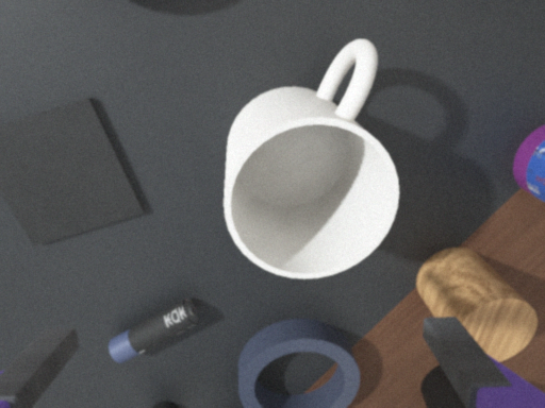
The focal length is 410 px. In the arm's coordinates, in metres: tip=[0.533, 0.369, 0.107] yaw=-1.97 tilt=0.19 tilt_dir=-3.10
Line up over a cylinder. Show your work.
Cylinder: pixel (477, 301)
Going straight down, the gripper lands at: (241, 156)
Gap right in the image ≈ 0.149 m
Gap up in the image ≈ -0.091 m
Image right, in the arm's axes = (cos(yaw), sin(yaw)) = (cos(-1.97), sin(-1.97)) = (-0.389, -0.921)
Image up, in the arm's axes = (-sin(yaw), cos(yaw)) = (0.921, -0.389)
Move = gap right × image right + gap up × image up = 0.149 × (-0.389, -0.921) + (-0.091) × (0.921, -0.389) = (-0.142, -0.102) m
Target = tip + move = (0.533, 0.369) + (-0.142, -0.102) = (0.391, 0.267) m
Distance to move = √((-0.142)² + (-0.102)²) = 0.175 m
Lined up before the move (within 0.02 m)? 0.175 ≥ 0.02, so no
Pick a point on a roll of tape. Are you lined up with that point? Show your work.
Roll of tape: pixel (293, 341)
Going straight down, the gripper lands at: (241, 156)
Gap right in the image ≈ 0.030 m
Gap up in the image ≈ -0.146 m
Image right, in the arm's axes = (cos(yaw), sin(yaw)) = (cos(-1.97), sin(-1.97)) = (-0.389, -0.921)
Image up, in the arm's axes = (-sin(yaw), cos(yaw)) = (0.921, -0.389)
Move = gap right × image right + gap up × image up = 0.030 × (-0.389, -0.921) + (-0.146) × (0.921, -0.389) = (-0.146, 0.029) m
Target = tip + move = (0.533, 0.369) + (-0.146, 0.029) = (0.387, 0.398) m
Distance to move = √((-0.146)² + 0.029²) = 0.149 m
Lined up (within 0.02 m)? 0.149 ≥ 0.02, so no
